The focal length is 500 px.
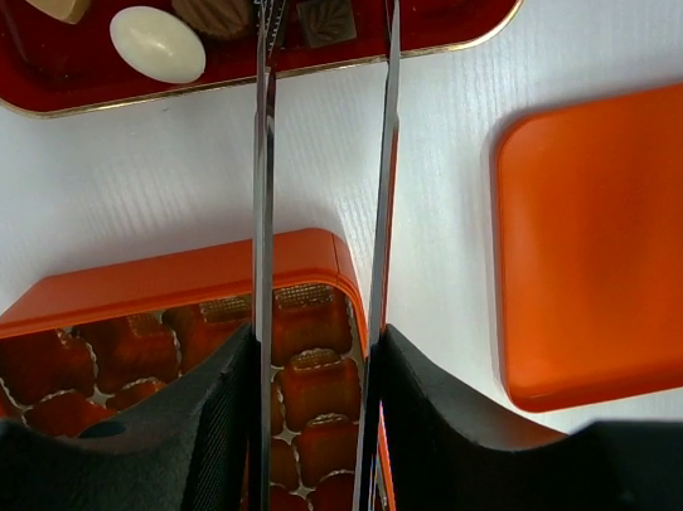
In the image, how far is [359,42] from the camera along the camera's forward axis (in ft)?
0.730

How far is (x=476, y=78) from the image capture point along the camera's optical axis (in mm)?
241

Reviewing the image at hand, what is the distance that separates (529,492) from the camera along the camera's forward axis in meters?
0.046

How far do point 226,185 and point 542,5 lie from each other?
0.171 meters

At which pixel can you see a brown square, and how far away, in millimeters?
(329,19), 211 millimeters

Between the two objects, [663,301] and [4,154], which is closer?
[4,154]

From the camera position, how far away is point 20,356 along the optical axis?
23.4 centimetres

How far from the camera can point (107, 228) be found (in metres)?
0.256

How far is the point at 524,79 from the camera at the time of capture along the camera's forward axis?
0.243m

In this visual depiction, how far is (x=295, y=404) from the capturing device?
0.846 ft

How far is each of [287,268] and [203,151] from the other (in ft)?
0.251

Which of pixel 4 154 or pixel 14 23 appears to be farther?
pixel 4 154

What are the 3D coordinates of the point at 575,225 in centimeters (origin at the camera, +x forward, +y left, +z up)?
(27.4, -12.8, 1.6)

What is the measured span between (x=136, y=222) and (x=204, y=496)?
0.210m

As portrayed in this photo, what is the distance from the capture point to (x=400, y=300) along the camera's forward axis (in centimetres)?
28.5

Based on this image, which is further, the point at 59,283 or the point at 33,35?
the point at 59,283

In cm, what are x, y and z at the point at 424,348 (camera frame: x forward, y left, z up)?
(30.0, -5.0, -5.6)

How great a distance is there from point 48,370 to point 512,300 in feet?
0.830

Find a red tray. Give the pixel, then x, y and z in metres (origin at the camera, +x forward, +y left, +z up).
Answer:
[453, 22], at (0.225, -0.049, 0.104)
